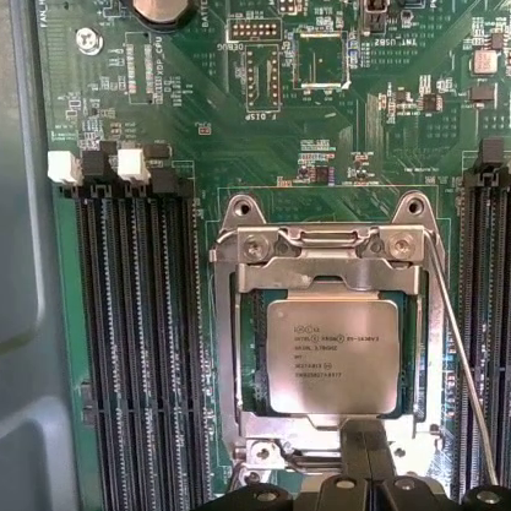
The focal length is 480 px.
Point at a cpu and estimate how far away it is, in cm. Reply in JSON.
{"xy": [335, 355], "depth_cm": 15.8}
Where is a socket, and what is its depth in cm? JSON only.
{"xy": [327, 244], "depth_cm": 15.4}
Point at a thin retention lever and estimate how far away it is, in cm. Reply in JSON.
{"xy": [468, 378], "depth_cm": 16.4}
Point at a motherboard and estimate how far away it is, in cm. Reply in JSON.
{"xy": [340, 109], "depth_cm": 15.3}
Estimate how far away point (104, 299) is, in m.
0.161
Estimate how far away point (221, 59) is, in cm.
15.1
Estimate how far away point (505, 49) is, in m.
0.150
